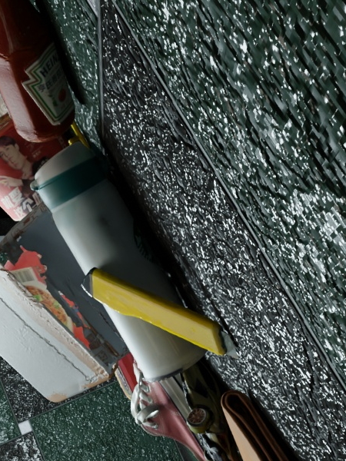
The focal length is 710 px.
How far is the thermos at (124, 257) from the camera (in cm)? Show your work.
Opposite edges: (54, 155), (180, 371)
Actual size across the view ≈ 23.0 cm
Size in the image = √((180 - 54)² + (371 - 155)²) = 250 px
Distance from the camera = focal length × actual size / size in the image = 710 × 23.0 / 250 = 65.3 cm
